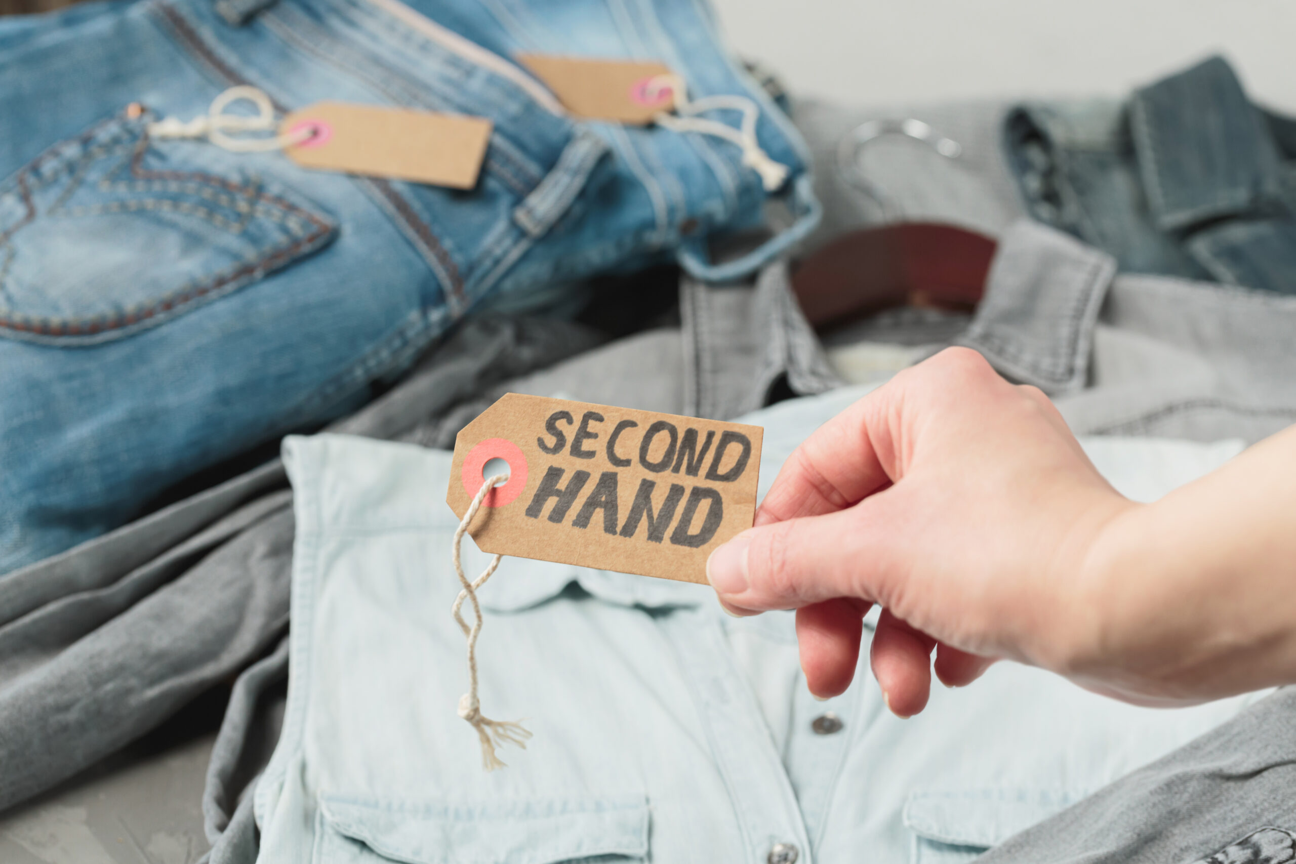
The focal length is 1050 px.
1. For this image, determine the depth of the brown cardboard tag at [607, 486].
11.8 inches
